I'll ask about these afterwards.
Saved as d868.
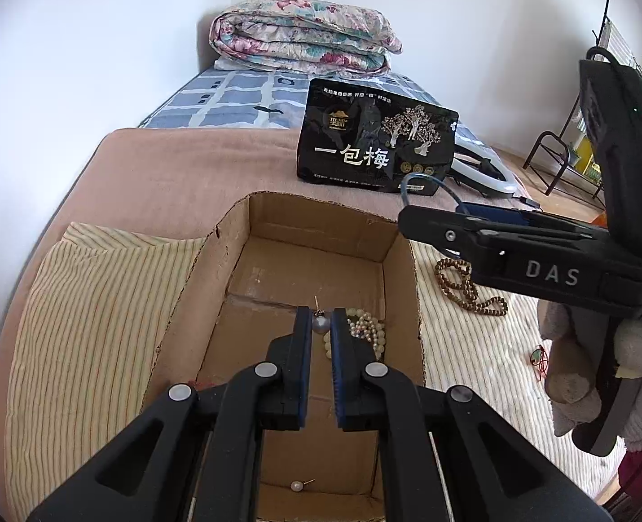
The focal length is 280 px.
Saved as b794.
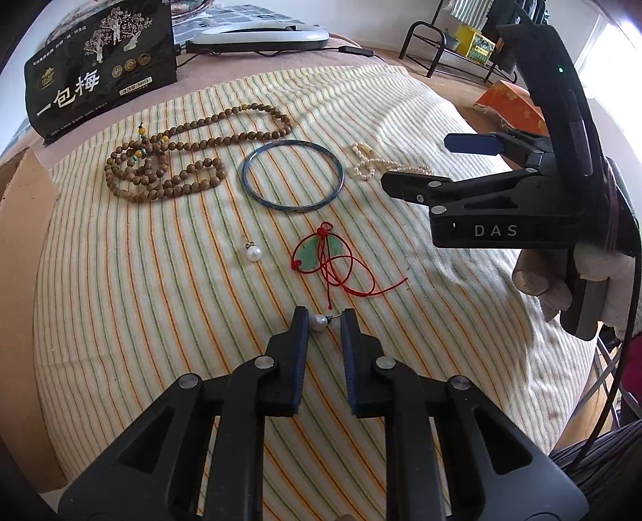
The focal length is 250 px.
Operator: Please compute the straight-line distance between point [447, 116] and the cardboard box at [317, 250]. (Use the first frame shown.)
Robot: approximately 28.6 cm
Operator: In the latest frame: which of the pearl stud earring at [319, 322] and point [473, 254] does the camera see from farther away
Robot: point [473, 254]
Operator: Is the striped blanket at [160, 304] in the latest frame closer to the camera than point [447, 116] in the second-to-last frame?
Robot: yes
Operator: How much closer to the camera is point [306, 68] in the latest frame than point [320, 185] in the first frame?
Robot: 14.1 cm
